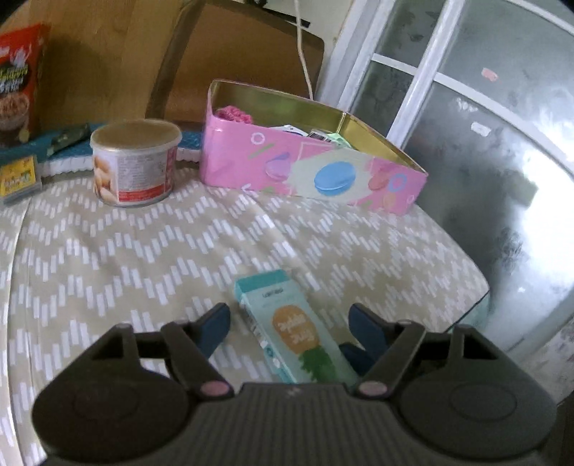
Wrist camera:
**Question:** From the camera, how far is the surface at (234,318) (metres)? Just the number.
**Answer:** 0.156

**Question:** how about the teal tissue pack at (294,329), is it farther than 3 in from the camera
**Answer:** Yes.

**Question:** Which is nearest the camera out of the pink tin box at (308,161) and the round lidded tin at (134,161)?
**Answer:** round lidded tin

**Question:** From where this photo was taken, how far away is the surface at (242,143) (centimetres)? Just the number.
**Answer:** 23.7

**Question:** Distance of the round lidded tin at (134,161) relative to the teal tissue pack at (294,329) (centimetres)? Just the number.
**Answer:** 16.8

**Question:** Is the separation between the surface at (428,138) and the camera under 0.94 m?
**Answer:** Yes.

